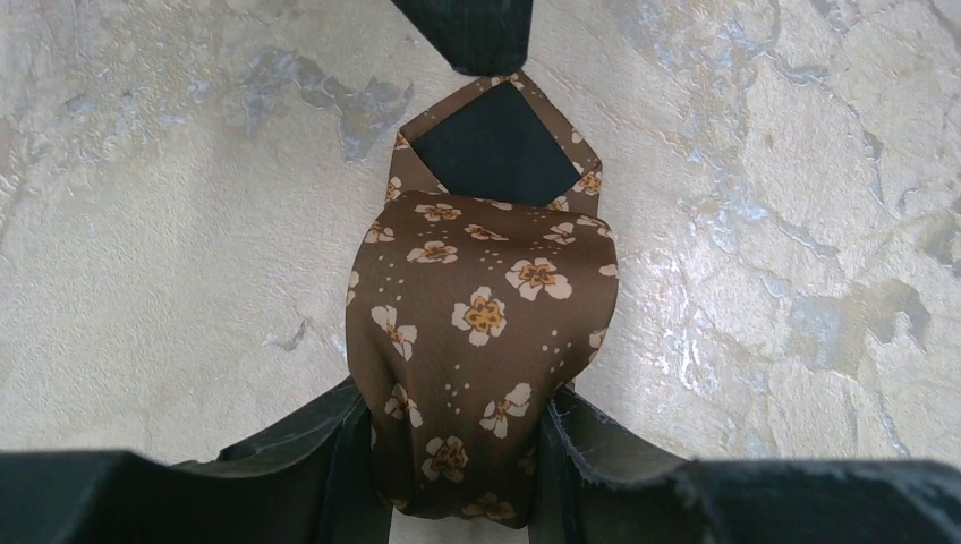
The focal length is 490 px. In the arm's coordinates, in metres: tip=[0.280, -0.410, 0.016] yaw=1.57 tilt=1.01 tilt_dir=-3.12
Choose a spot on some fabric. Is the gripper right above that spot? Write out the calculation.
Fabric: pixel (482, 295)
Spot straight below the gripper: (462, 354)
Gap right in the picture ≈ 0.008 m
Gap up in the picture ≈ 0.011 m
Picture right, in the arm's axes = (cos(yaw), sin(yaw)) = (cos(1.57), sin(1.57)) = (0.001, 1.000)
Picture up, in the arm's axes = (-sin(yaw), cos(yaw)) = (-1.000, 0.001)
Move = gap right × picture right + gap up × picture up = 0.008 × (0.001, 1.000) + 0.011 × (-1.000, 0.001) = (-0.011, 0.008) m
New position = tip + move = (0.280, -0.410) + (-0.011, 0.008) = (0.269, -0.402) m
Distance to move = √((-0.011)² + 0.008²) = 0.014 m
Lined up (within 0.02 m)? 0.014 < 0.02, so yes
